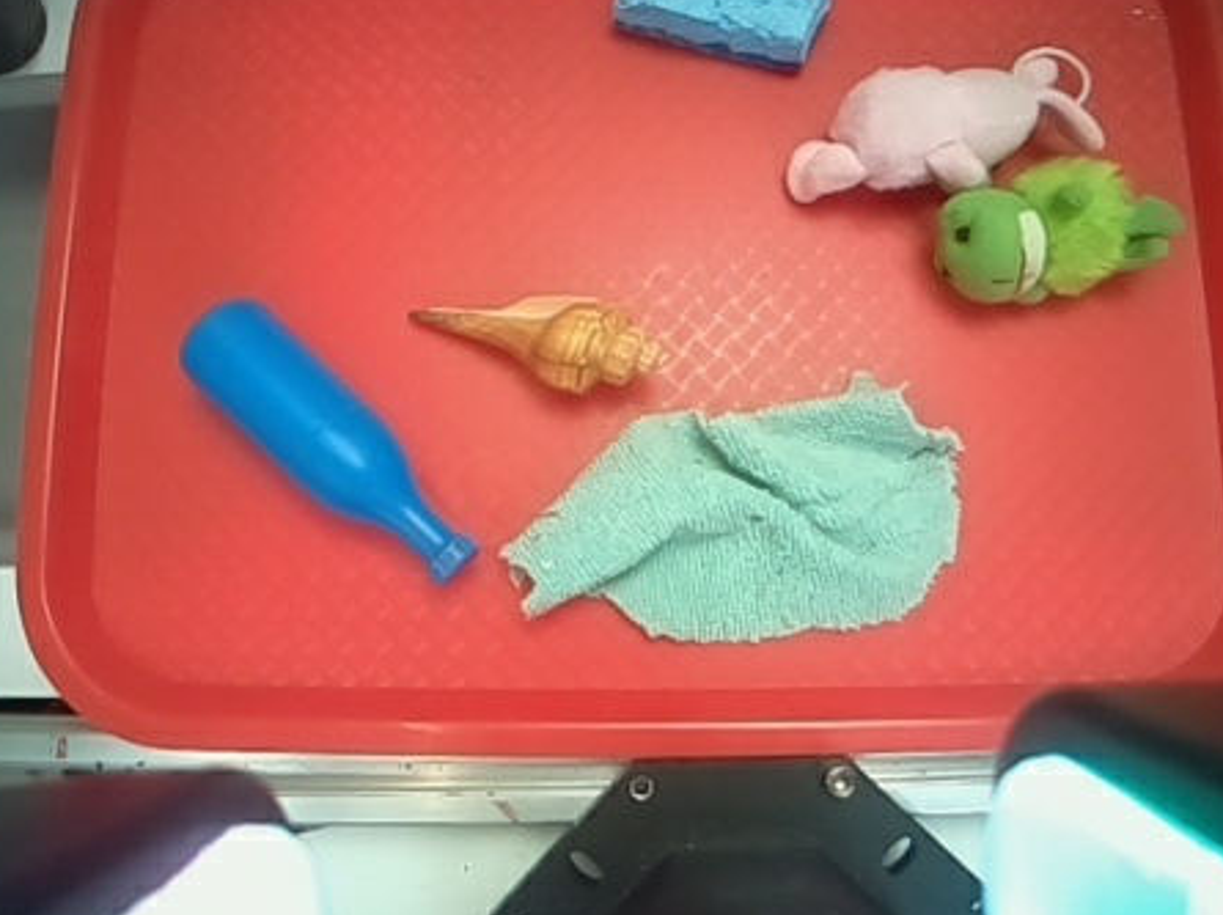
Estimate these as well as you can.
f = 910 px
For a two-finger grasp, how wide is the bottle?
0.030 metres

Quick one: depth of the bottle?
0.278 metres

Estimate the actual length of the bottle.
0.114 metres

